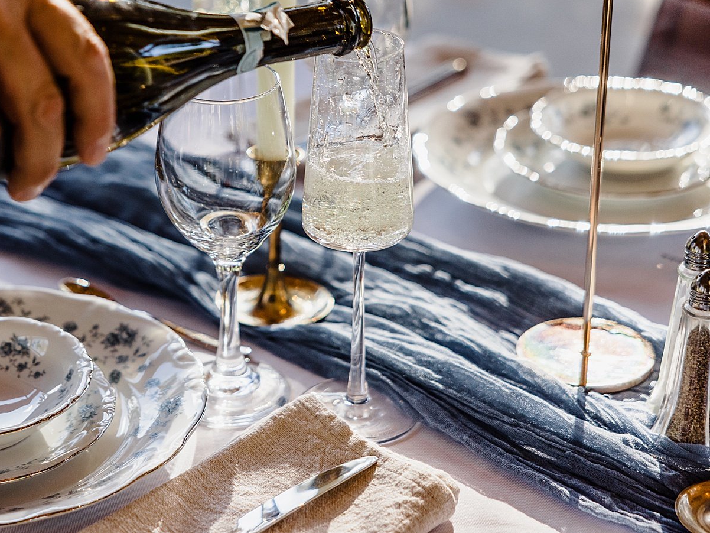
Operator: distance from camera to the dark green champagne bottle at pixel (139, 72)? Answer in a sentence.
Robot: The distance from the camera to the dark green champagne bottle at pixel (139, 72) comes out to 855 mm.
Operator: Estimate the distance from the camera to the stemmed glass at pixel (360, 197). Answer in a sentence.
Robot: The distance from the camera to the stemmed glass at pixel (360, 197) is 847 mm.
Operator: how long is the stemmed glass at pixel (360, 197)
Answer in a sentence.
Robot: The maximum extent of the stemmed glass at pixel (360, 197) is roughly 208 mm.
